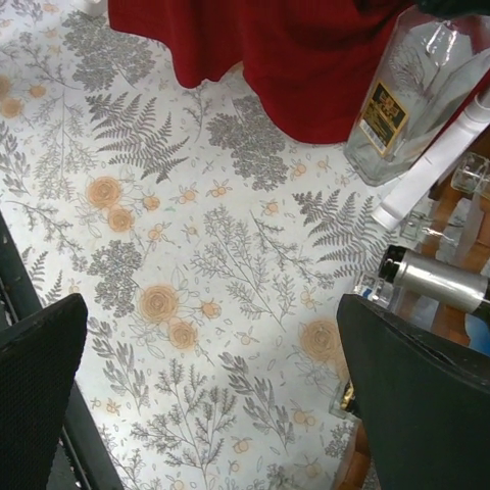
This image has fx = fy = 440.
Would you be wrong to say the wine bottle seen at (478, 295) is in neither the centre nor the left of the picture?
Options: yes | no
Answer:
no
Which way, right or left, is the wrong direction to pan the camera to centre the wine bottle seen at (478, 295)?
Options: left | right
Answer:
left
